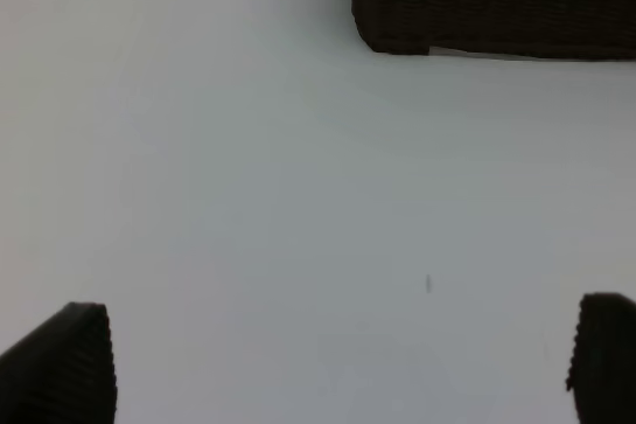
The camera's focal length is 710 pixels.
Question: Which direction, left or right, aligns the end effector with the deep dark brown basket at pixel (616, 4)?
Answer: right

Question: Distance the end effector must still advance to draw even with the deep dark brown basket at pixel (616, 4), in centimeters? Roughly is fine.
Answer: ~38 centimeters

